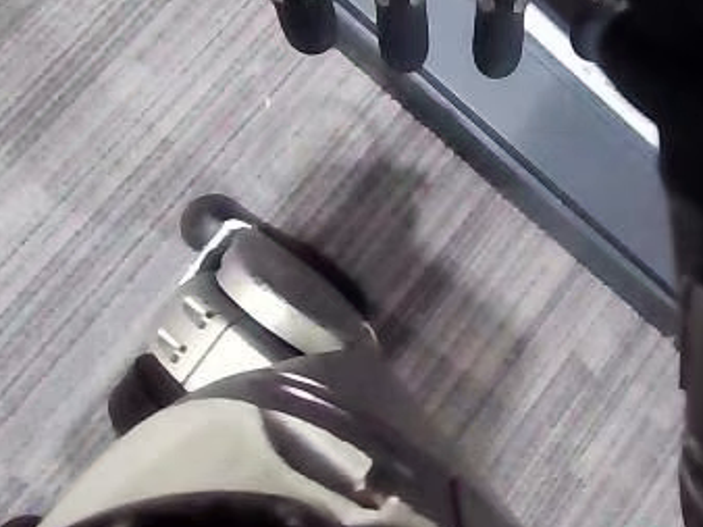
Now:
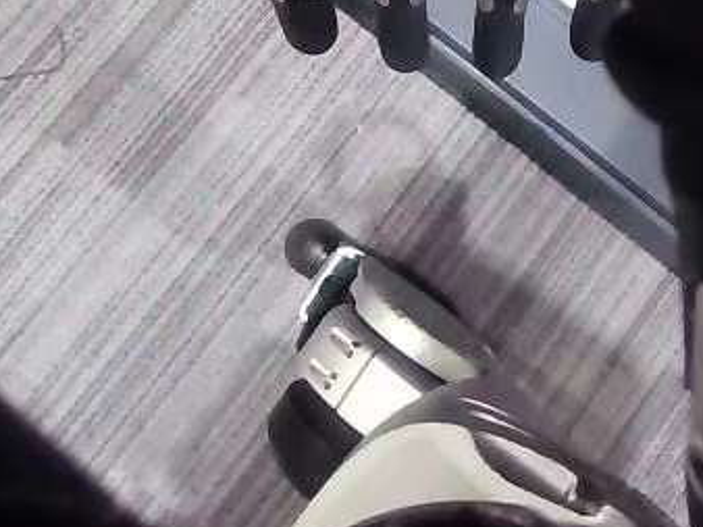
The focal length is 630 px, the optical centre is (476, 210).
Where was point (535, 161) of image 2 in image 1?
[450, 147]
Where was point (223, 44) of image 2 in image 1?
[119, 3]
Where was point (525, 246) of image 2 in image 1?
[437, 232]
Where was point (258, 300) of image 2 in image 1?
[149, 278]
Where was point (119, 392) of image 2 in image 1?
out of view
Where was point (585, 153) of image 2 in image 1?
[495, 140]
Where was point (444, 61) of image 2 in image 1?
[355, 37]
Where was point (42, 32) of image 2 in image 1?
out of view
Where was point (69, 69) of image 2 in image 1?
out of view
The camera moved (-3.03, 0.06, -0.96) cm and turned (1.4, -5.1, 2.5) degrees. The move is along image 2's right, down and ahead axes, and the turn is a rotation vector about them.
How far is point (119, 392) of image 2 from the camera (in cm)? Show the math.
Same point in image 1: out of view, so can't triangulate
Depth ≈ 56.4 cm
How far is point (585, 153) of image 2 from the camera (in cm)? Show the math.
Same point in image 1: (495, 140)
Lens distortion: small
Corrected for the turn = (495, 140) rotated by (-1.4, 5.1, -2.5) degrees = (549, 153)
Parallax in x = 549 - 585 = -36 px
Pixels from centre = 549 - 476 = 73 px
Depth = (focal length · move right - pixels from centre · move ahead) / parallax = (630 · (-3.03) - 73 · (-0.96)) / (-36) = (-1908.9 - (-70.08)) / (-36) = -1838.82 / (-36) = 51.1 cm
